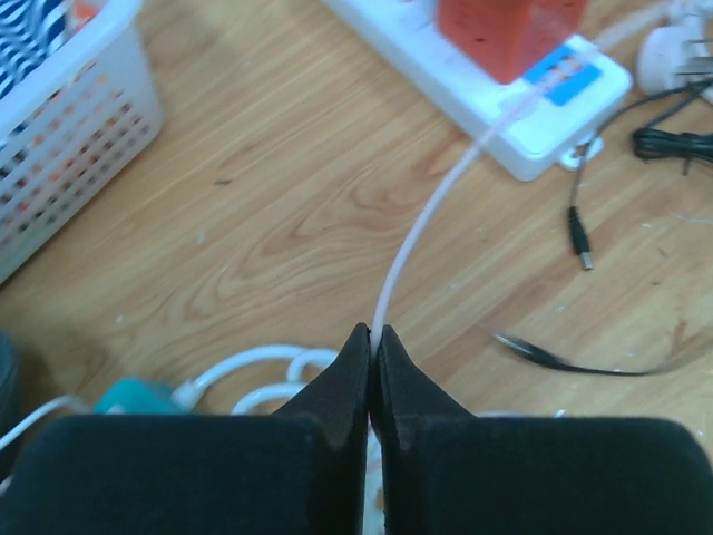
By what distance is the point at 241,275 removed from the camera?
278mm

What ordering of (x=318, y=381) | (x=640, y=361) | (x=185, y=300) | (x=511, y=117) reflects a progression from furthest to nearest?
(x=185, y=300), (x=511, y=117), (x=640, y=361), (x=318, y=381)

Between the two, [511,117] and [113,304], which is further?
[113,304]

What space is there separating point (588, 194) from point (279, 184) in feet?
0.591

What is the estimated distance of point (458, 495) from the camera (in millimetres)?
30

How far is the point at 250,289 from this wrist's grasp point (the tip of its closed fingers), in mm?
142

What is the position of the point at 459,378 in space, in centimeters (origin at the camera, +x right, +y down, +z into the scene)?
(5.3, 5.7, 24.3)

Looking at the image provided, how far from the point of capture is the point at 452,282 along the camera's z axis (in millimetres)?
260

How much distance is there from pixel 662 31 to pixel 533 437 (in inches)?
12.16

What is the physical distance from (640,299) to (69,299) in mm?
319

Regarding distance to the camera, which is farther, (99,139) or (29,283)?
(29,283)

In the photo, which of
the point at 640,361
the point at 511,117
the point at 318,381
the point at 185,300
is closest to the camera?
the point at 318,381

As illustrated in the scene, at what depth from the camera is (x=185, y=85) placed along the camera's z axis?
1.079 feet

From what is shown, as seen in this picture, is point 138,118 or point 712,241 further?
point 138,118

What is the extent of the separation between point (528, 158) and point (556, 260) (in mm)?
56

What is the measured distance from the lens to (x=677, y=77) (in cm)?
25.6

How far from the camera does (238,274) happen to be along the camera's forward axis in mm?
279

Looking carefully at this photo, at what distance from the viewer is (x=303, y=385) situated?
0.229 meters

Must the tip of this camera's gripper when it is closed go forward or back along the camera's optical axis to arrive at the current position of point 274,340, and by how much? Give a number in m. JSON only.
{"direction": "forward", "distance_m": 0.114}

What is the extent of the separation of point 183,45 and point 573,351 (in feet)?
1.052

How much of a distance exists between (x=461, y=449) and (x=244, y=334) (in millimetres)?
245

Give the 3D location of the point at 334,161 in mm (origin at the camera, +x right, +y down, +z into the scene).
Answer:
(-13, -65, 294)

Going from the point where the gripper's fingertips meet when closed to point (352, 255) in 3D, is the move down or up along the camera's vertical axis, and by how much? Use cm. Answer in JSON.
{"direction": "up", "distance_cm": 2.7}

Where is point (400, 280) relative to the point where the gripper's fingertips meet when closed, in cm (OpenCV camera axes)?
(1.8, -1.3, 11.5)

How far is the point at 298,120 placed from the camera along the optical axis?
12.10 inches

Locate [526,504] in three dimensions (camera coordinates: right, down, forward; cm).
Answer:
(1.1, 1.5, 3.0)

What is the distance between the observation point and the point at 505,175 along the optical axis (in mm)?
275
